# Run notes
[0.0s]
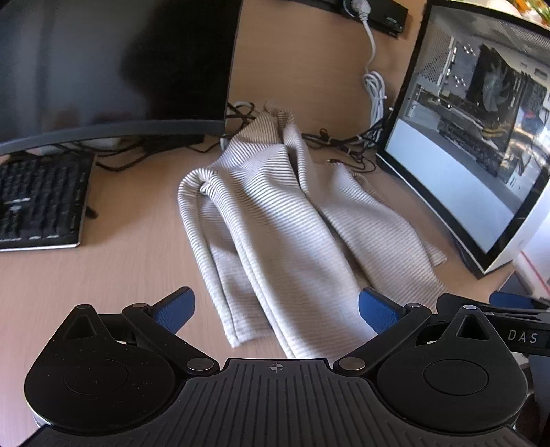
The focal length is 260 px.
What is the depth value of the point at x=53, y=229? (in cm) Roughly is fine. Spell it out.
Twenty centimetres.

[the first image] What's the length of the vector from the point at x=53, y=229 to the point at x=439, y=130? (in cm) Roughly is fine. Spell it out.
Seventy-one centimetres.

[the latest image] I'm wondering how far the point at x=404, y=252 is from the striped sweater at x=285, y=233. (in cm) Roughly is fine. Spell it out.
Fourteen centimetres.

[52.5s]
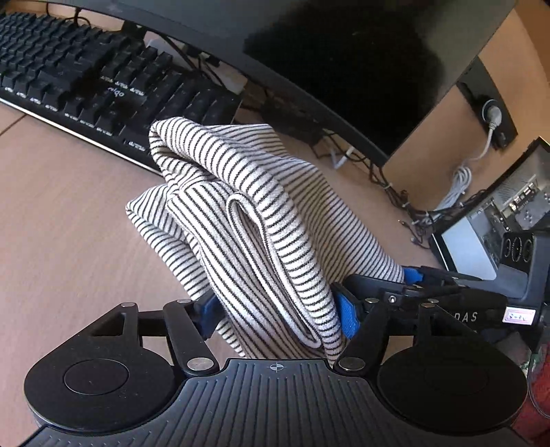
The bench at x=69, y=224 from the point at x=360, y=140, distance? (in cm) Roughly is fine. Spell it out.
Twenty-seven centimetres.

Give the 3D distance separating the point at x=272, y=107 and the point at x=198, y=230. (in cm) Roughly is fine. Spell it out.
Thirty-two centimetres.

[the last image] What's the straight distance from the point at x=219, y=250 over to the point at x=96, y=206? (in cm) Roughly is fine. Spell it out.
Ten centimetres.

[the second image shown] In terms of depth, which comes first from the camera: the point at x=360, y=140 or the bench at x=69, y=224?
The bench at x=69, y=224.

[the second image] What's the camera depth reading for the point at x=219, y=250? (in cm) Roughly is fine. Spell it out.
Eleven centimetres.

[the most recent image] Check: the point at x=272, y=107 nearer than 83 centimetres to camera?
Yes.

